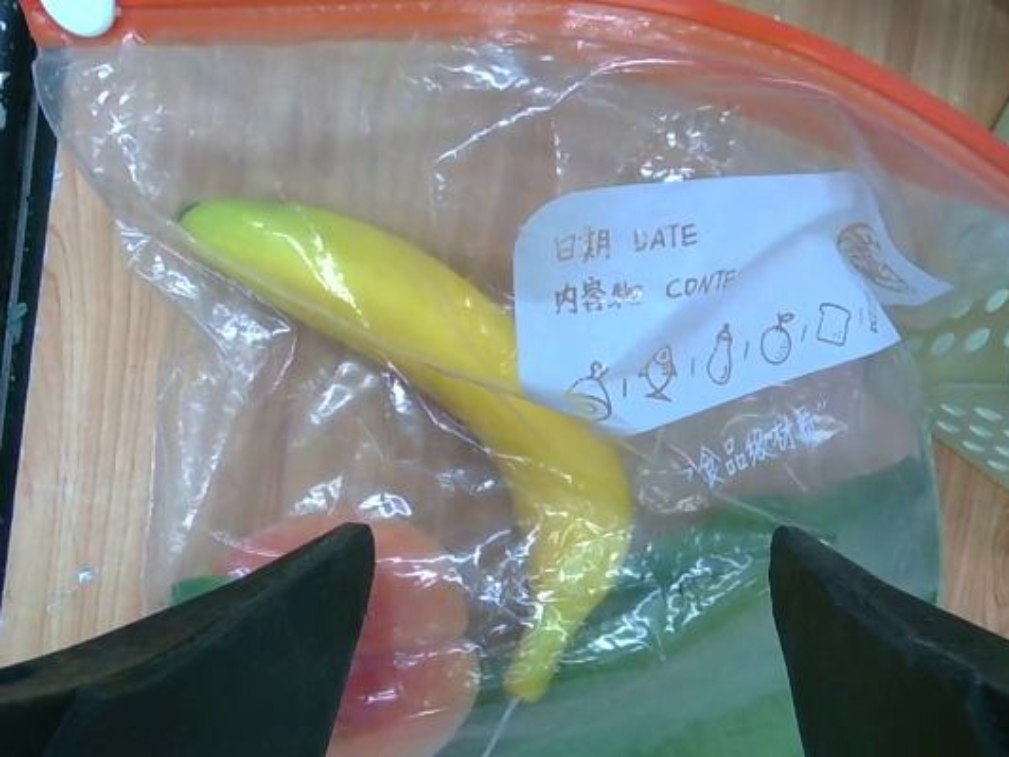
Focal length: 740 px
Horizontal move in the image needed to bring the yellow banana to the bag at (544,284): right.
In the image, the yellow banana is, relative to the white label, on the left.
